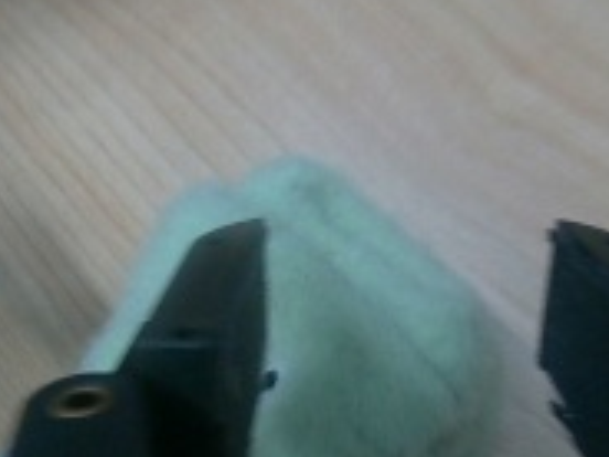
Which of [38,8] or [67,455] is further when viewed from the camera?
[38,8]

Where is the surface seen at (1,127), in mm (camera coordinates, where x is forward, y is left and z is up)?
(218, 90, 30)

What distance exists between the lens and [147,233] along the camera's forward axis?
7.53 inches

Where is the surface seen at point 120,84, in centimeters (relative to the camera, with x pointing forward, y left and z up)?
(22.2, 5.5, 4.3)

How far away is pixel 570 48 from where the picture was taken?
0.208 m

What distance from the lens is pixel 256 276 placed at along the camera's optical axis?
95 mm

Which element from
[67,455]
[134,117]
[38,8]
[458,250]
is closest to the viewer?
[67,455]

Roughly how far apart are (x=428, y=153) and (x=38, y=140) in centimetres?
11.3

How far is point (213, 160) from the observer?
7.94 inches

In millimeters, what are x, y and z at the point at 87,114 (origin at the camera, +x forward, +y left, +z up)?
(217, 64, 34)

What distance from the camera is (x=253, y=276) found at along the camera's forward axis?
0.094 meters

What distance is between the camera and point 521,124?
19.5cm

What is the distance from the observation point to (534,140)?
19.2cm

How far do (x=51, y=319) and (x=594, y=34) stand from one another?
0.171 m

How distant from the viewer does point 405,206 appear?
0.185 meters

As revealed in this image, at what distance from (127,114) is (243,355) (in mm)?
145

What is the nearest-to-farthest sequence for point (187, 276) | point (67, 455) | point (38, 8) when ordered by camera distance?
point (67, 455)
point (187, 276)
point (38, 8)

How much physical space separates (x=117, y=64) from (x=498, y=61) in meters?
0.115

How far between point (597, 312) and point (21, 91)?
19.4 centimetres

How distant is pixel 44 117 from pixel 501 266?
139mm

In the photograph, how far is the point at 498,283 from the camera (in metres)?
0.171

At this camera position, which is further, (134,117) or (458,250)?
(134,117)

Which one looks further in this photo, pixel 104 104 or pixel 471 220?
pixel 104 104
